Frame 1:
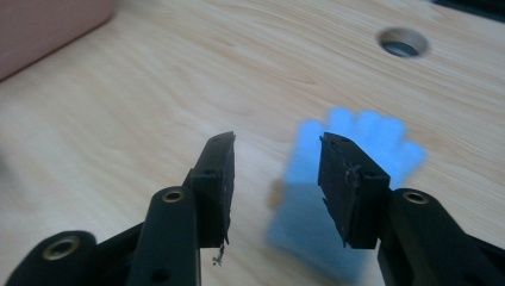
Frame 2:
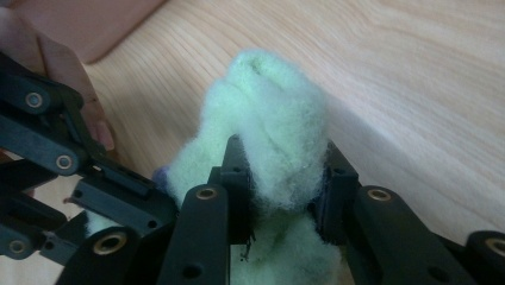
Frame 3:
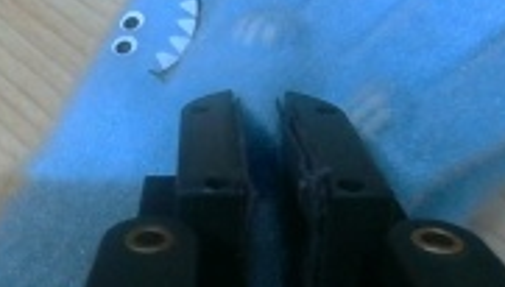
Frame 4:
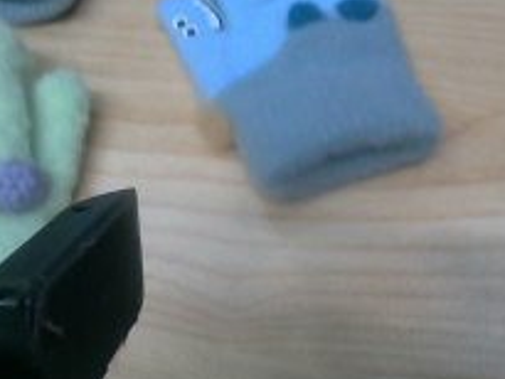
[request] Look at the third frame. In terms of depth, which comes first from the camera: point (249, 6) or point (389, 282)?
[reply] Point (389, 282) is nearer.
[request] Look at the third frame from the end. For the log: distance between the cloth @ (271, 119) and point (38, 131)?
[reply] Close to 7.5 centimeters.
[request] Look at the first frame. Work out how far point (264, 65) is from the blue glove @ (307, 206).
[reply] Around 14.6 centimeters.
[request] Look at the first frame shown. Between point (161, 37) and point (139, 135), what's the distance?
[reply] ~13.1 centimeters
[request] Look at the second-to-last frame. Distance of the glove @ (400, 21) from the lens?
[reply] Estimated at 10.3 centimeters.
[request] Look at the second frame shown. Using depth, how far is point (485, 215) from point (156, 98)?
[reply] Straight line: 19.5 centimeters.
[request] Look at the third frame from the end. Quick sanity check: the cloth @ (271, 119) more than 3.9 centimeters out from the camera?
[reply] yes
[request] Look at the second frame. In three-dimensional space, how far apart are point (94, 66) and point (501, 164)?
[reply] Somewhere around 29.8 centimeters.
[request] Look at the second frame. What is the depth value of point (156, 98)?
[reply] 19.3 centimeters from the camera.
